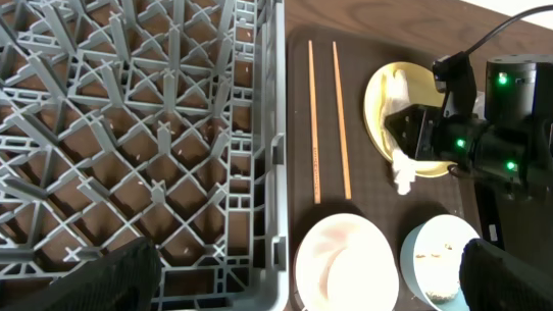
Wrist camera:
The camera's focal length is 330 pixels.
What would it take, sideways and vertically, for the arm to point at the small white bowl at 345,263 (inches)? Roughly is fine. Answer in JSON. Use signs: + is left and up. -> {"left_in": -2, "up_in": -9}
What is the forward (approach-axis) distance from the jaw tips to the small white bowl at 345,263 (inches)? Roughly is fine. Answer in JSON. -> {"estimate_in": 9}
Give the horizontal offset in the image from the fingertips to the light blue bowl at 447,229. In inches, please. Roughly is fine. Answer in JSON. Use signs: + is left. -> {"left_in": -8}
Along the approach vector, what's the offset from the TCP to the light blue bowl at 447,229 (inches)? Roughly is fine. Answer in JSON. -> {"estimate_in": 11}
